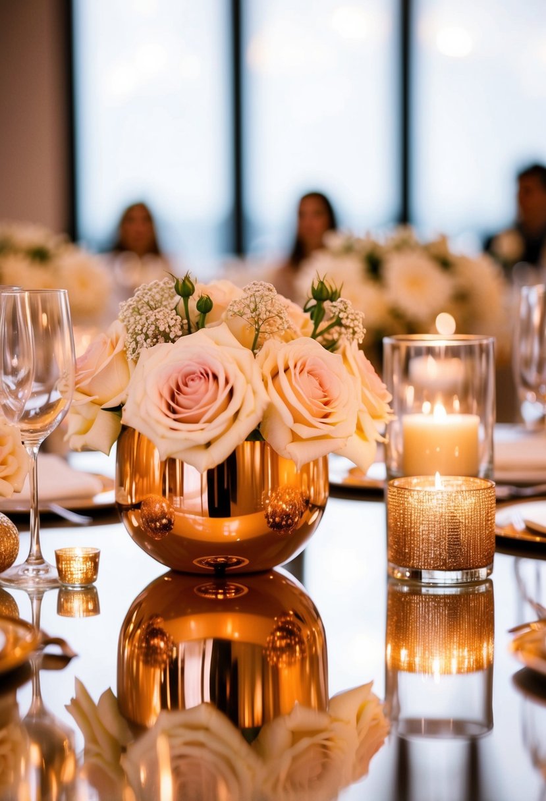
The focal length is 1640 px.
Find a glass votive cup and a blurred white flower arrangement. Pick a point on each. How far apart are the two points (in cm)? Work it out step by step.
Glass votive cup: at (440, 404), depth ≈ 138.7 cm
Blurred white flower arrangement: at (414, 284), depth ≈ 263.9 cm
Difference across the image ≈ 20.8 cm
Depth difference = 263.9 - 138.7 = 125.2 cm
Distance = √(difference across the image² + depth difference²) = √(20.8² + 125.2²) = 126.9 cm
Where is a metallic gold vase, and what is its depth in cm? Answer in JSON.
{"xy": [218, 506], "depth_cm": 120.6}
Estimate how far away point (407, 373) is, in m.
1.377
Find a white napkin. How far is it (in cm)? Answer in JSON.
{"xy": [60, 481], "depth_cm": 157.1}
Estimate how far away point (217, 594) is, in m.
1.212
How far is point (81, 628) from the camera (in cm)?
114.8
